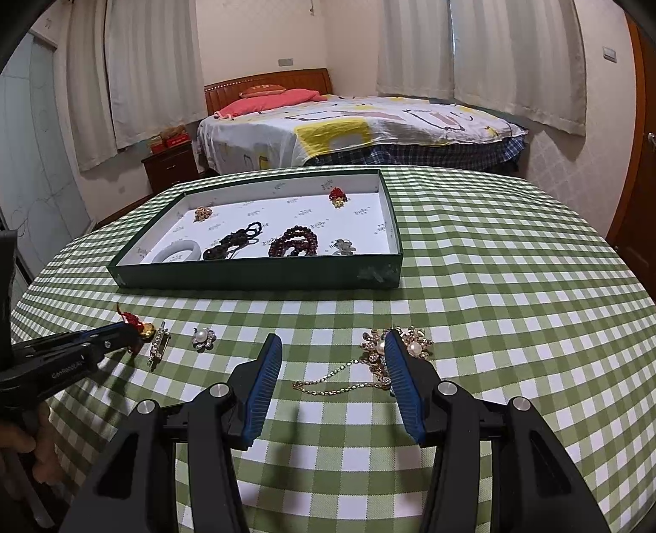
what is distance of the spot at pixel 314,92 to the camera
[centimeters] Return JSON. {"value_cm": 200}
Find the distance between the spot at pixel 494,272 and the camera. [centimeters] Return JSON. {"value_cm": 22}
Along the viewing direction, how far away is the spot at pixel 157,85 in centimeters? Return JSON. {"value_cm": 153}
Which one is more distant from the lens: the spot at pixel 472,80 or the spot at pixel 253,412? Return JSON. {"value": "spot at pixel 472,80"}
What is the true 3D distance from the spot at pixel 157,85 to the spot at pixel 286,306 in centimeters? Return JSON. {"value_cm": 260}
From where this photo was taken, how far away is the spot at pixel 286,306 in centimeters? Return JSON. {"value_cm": 21}
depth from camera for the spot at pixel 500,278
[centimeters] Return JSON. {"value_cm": 21}
